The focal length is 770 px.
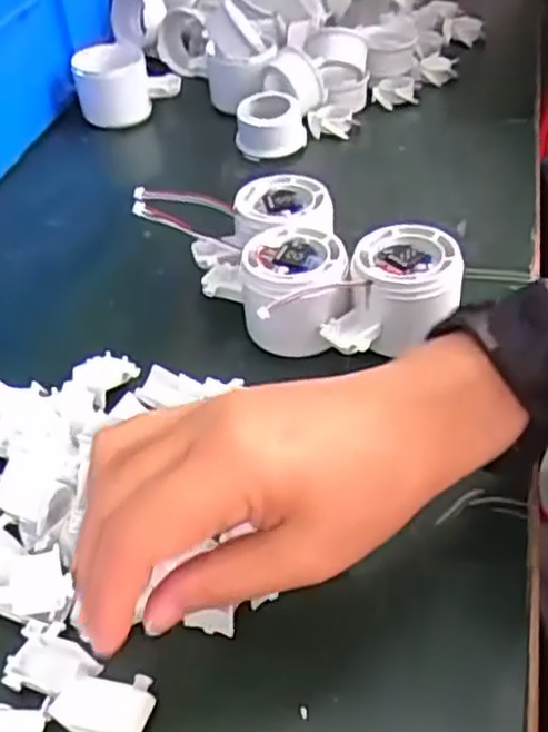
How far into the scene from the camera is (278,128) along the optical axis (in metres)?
0.61

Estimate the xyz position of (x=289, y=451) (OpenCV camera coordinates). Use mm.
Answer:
(5, 27, 235)

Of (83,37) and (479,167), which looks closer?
(479,167)

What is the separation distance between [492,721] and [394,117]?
0.51m

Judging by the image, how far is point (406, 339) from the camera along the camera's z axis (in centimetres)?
40.9

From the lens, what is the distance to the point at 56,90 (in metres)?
0.65

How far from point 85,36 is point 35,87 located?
0.12m

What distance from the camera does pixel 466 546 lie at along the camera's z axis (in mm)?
328

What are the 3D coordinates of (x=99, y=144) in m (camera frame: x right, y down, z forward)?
(-0.146, -0.183, 0.681)

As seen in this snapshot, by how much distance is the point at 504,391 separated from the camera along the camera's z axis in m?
0.27

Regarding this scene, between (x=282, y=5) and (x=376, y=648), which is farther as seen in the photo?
(x=282, y=5)

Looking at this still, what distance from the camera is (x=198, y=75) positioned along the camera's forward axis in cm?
69.4

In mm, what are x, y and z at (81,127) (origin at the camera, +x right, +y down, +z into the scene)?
(-160, -196, 680)

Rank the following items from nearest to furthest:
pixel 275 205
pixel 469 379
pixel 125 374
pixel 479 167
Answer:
1. pixel 469 379
2. pixel 125 374
3. pixel 275 205
4. pixel 479 167

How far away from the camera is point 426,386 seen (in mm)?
267

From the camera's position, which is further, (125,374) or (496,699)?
(125,374)

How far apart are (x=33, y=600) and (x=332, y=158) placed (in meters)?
0.42

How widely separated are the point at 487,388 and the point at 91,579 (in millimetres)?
150

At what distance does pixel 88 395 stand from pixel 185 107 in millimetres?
363

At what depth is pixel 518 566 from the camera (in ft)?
1.04

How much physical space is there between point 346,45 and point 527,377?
470 mm

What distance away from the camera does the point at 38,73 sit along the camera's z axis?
0.63 m

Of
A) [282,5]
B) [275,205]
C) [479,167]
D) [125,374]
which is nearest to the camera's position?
[125,374]
